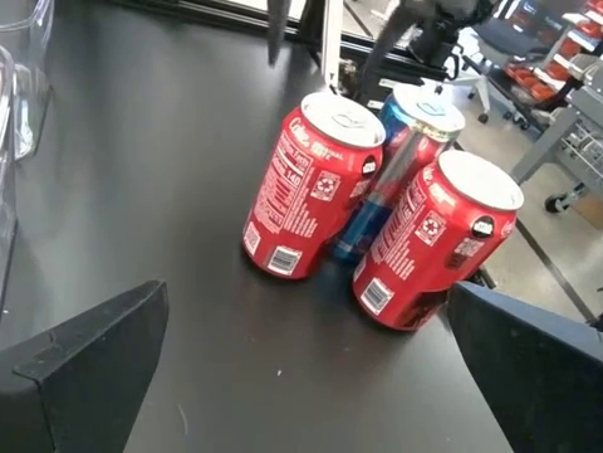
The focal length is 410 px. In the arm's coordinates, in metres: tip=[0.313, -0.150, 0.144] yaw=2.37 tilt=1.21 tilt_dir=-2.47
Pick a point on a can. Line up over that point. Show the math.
Can: pixel (324, 165)
Where the gripper would land: below the picture
Gap right in the picture ≈ 0.029 m
Gap up in the picture ≈ 0.129 m
Picture right, in the arm's axes = (cos(yaw), sin(yaw)) = (cos(2.37), sin(2.37)) = (-0.717, 0.697)
Picture up, in the arm's axes = (-sin(yaw), cos(yaw)) = (-0.697, -0.717)
Move = gap right × picture right + gap up × picture up = 0.029 × (-0.717, 0.697) + 0.129 × (-0.697, -0.717) = (-0.111, -0.072) m
New position = tip + move = (0.313, -0.150) + (-0.111, -0.072) = (0.202, -0.222) m
Distance to move = √((-0.111)² + (-0.072)²) = 0.132 m
Lined up before moving (within 0.02 m)? 0.132 ≥ 0.02, so no
